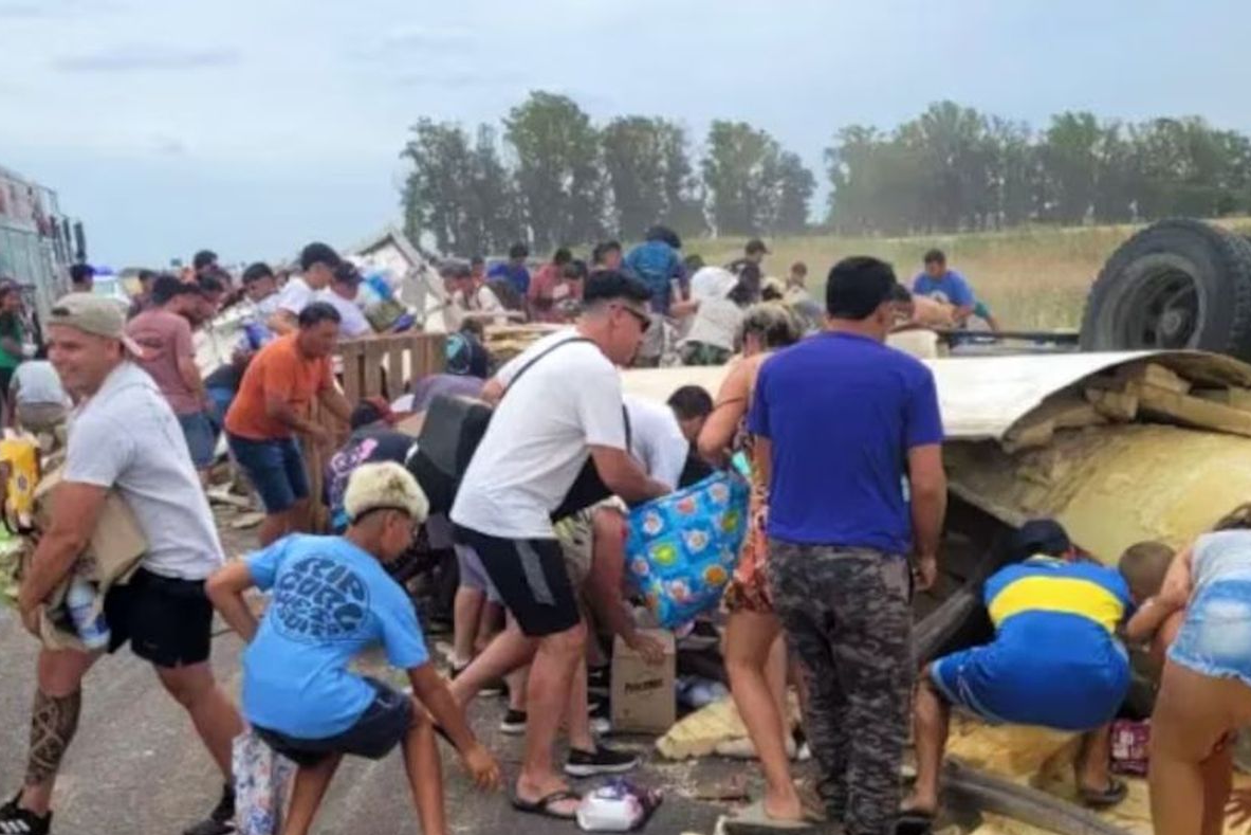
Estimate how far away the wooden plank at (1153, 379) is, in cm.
531.2
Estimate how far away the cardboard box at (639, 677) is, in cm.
521.5
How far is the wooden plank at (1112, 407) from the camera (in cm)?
525.8
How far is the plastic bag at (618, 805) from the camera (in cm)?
439.1
